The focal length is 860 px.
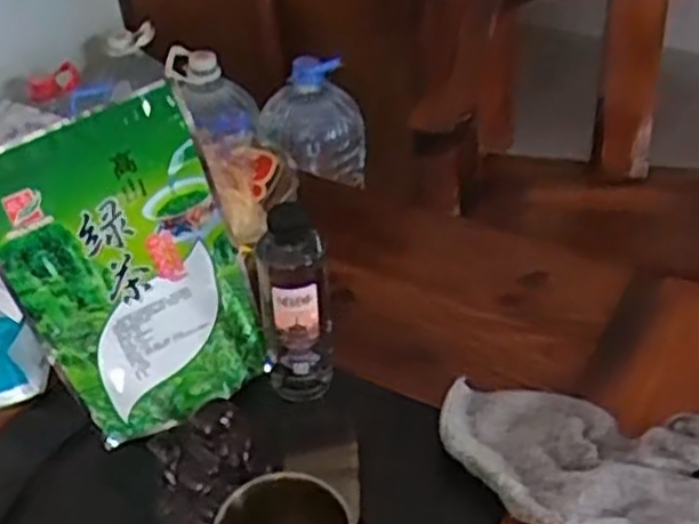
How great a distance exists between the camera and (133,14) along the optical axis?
1.864m

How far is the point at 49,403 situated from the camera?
72.7 cm

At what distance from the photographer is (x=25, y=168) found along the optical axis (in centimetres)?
60.7

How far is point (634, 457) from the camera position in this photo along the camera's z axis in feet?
2.010

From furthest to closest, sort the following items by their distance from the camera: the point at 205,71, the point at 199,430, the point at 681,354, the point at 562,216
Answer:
1. the point at 205,71
2. the point at 562,216
3. the point at 681,354
4. the point at 199,430

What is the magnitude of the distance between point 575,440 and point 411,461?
122mm

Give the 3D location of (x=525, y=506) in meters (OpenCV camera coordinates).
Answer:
(0.122, 0.170, 0.600)

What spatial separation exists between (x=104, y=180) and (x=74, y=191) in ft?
0.076

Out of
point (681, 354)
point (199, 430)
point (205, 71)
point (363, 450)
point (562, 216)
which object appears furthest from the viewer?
point (205, 71)

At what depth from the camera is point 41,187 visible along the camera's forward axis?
24.30 inches

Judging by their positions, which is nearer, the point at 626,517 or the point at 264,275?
the point at 626,517

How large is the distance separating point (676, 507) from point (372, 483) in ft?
0.686

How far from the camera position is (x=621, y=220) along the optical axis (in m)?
1.361

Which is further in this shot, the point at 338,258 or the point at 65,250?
the point at 338,258

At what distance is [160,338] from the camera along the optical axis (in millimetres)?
680

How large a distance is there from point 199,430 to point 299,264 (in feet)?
0.470

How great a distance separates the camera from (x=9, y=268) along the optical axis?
24.62 inches

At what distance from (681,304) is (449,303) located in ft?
0.628

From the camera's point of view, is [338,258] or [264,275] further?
[338,258]

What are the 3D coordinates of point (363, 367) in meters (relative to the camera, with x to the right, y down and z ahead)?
(0.012, 0.089, 0.724)

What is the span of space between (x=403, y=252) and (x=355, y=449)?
0.232 metres

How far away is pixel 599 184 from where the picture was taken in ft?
4.512

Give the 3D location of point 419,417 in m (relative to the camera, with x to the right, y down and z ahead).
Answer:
(0.056, 0.125, 0.690)
